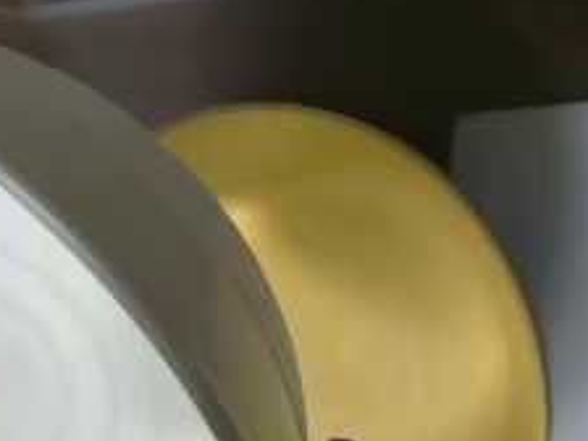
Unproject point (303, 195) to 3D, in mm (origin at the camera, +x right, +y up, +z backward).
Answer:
(2, 5, -185)

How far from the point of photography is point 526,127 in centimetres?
21.2

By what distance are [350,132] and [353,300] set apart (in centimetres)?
4.0

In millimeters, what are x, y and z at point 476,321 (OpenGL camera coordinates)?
(38, -21, -179)

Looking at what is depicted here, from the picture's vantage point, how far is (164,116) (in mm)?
257

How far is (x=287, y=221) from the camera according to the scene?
19.0 cm

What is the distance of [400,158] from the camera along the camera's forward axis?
17.1 cm

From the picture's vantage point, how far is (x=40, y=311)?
0.379ft

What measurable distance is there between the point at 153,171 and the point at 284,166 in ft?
0.280

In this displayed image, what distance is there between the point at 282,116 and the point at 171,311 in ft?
0.351

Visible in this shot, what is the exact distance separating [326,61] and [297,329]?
0.080 metres

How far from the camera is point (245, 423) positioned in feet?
0.249

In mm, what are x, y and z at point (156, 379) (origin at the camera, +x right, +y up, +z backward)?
(-19, -21, -115)

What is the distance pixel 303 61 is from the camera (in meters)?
0.239

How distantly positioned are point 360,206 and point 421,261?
0.017 metres

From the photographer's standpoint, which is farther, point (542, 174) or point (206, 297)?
point (542, 174)

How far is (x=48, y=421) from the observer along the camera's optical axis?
120 millimetres

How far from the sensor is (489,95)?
216mm

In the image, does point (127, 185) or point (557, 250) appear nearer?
point (127, 185)

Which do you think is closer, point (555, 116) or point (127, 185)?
point (127, 185)

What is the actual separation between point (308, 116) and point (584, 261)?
3.16 inches
